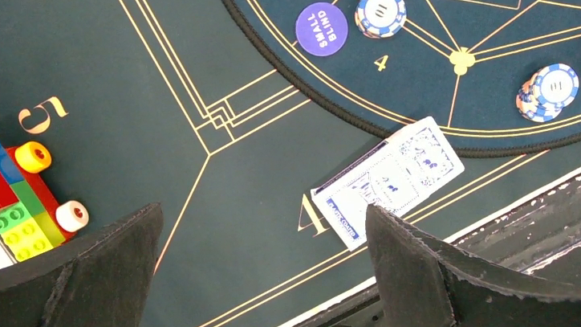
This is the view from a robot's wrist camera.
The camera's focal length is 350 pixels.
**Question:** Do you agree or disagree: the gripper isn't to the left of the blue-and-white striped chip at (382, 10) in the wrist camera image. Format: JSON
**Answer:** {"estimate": "disagree"}

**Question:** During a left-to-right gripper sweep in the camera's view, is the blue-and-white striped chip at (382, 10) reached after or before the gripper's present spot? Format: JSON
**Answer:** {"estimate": "after"}

